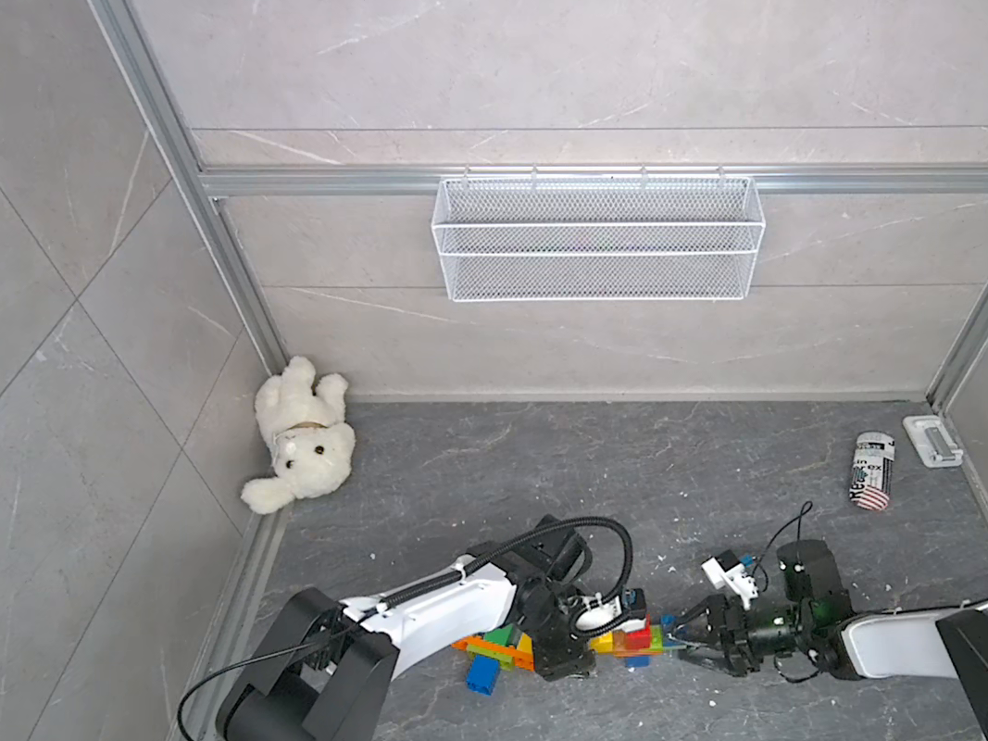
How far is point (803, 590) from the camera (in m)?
0.785
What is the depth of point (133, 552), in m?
0.837
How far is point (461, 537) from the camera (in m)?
1.052
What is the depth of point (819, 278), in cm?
108.0
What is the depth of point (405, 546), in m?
1.042
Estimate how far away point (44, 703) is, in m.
0.714
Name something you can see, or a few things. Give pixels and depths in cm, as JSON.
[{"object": "white teddy bear", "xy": [302, 420], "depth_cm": 109.3}, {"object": "flag pattern can", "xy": [873, 449], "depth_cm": 111.2}, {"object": "white wire mesh basket", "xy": [698, 247], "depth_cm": 95.5}]
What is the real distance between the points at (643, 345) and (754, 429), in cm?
24.6
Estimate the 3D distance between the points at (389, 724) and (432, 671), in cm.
8.4
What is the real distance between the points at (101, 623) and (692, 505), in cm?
80.1
